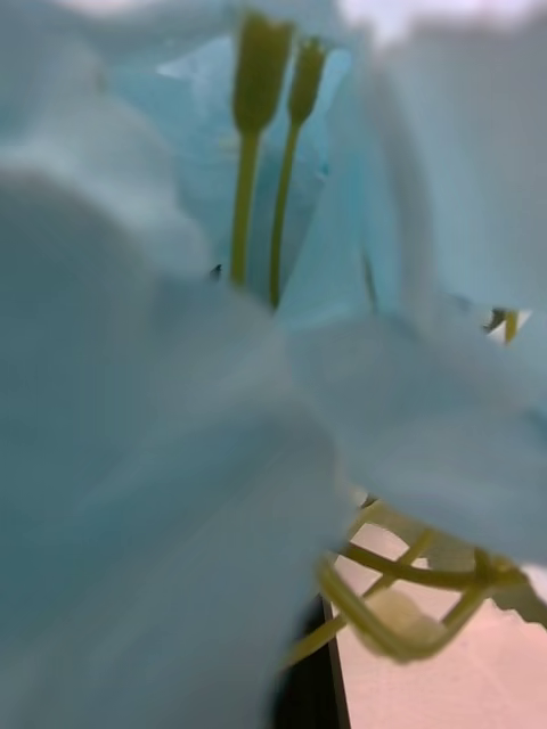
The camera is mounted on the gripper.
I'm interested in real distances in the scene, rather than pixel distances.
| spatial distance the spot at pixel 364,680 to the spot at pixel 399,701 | 1.1 centimeters |
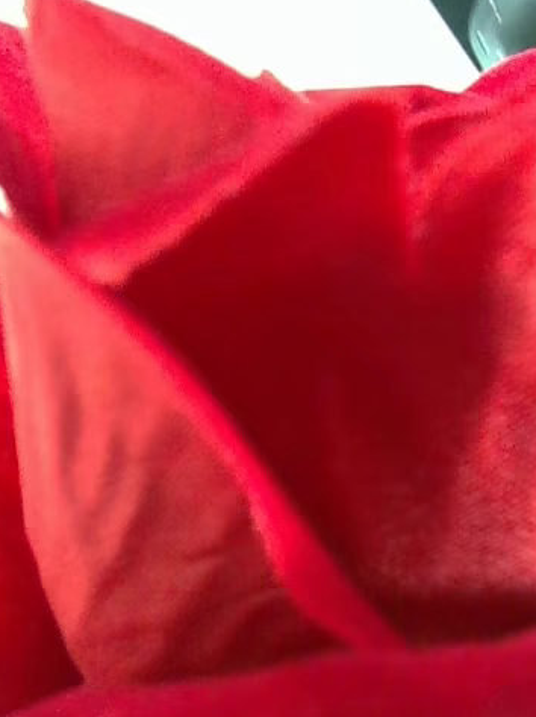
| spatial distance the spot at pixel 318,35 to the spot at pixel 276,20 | 3.0 centimeters |
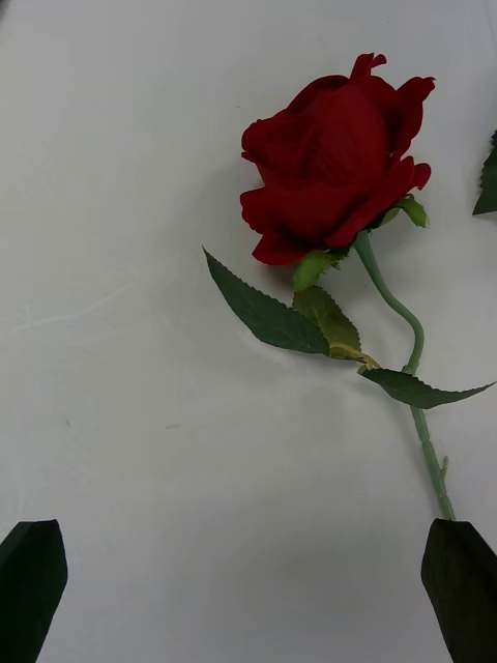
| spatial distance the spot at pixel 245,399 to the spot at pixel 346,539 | 9.6 centimeters |
